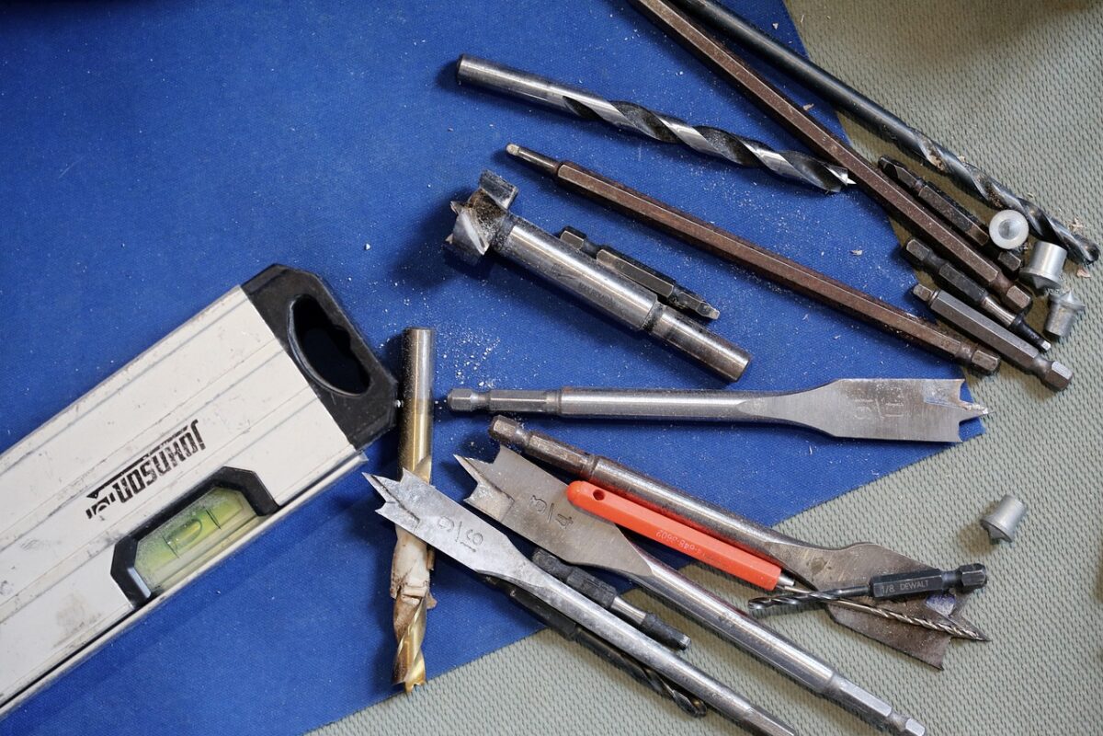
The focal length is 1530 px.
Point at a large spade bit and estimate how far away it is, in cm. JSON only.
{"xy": [767, 546], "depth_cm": 43.8}
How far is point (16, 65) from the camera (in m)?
0.448
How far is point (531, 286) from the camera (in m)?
0.451
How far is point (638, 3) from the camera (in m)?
0.451
